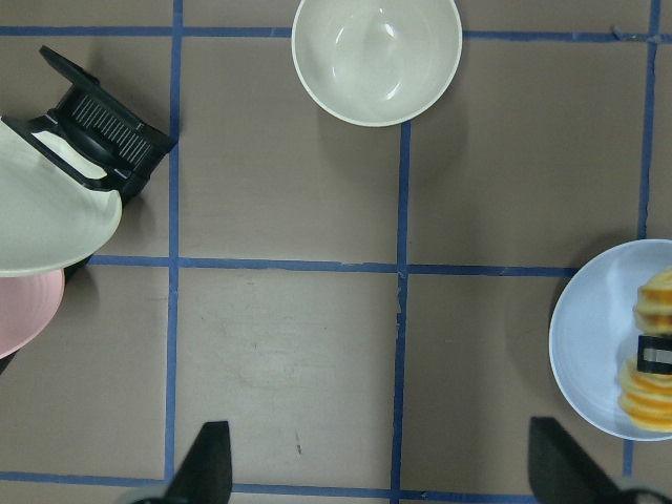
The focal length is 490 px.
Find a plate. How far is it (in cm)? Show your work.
Position in the image: (593, 331)
Opposite edges: (610, 249), (610, 433)
Apparent span = 433 − 249 = 184 px
Physical span ≈ 18.4 cm
Distance = focal length × physical span ÷ apparent span = 490 × 18.4 ÷ 184 = 49.0 cm
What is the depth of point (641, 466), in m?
0.509
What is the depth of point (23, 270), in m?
0.379
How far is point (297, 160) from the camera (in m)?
0.505
